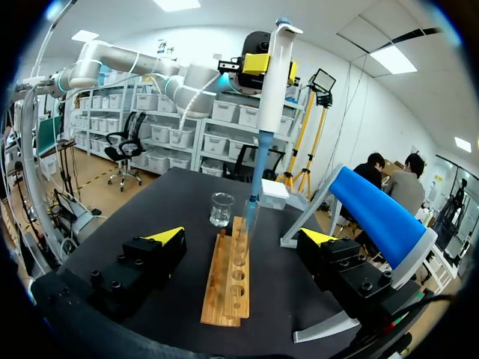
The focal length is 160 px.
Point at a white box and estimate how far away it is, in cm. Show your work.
Location: (223, 110)
Edge pixels: (222, 121), (226, 101)
Apparent span = sqrt((226 - 222)^2 + (121 - 101)^2) = 20 px
Real span ≈ 23.4 cm
Distance from the camera = focal length * real span / apparent span = 160 * 23.4 / 20 = 187.2 cm
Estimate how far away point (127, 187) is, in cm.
166.6
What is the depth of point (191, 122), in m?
2.091
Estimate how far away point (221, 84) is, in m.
0.353
